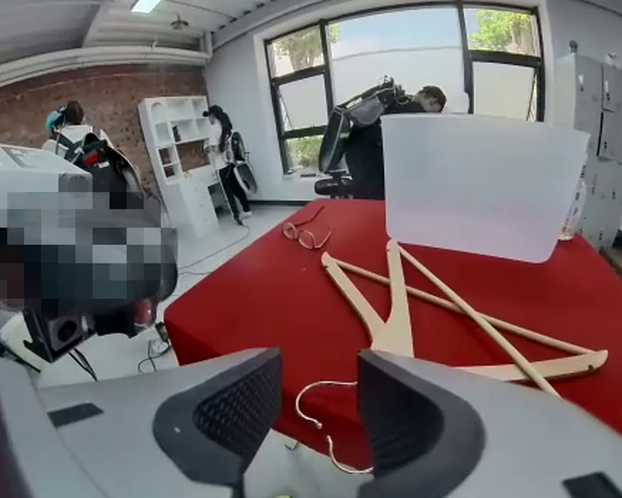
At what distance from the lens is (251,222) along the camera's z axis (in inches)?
120.67

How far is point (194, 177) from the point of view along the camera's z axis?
274.5cm

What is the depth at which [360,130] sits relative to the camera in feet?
4.103

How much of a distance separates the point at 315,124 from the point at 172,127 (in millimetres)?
2081

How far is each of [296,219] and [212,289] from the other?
12.21 inches

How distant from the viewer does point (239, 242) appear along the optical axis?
2.518 meters

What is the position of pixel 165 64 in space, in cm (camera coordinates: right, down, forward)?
(-222.4, -277.7, 231.7)

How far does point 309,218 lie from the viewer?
596mm

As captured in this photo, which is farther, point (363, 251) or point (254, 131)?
point (254, 131)

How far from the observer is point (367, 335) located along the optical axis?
0.248 m

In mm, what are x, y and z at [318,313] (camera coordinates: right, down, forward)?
(10, 89, 292)

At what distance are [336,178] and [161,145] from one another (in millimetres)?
2393

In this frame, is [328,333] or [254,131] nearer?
[328,333]

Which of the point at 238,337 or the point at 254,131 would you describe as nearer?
the point at 238,337

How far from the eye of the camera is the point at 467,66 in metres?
1.694

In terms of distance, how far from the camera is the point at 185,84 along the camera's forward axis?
2.702 metres

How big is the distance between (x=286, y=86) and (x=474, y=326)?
3.738 meters

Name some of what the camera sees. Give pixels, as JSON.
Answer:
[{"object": "wire hooks", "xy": [301, 394]}]
